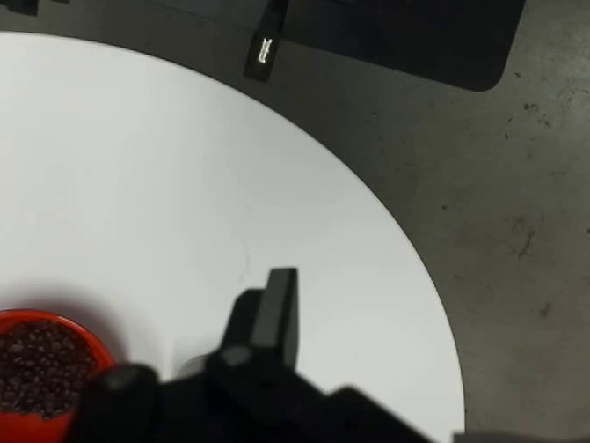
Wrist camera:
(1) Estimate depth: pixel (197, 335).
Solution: 661 mm
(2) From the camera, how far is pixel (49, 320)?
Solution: 627 mm
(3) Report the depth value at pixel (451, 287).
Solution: 1567 mm
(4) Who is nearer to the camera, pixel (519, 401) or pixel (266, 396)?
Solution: pixel (266, 396)
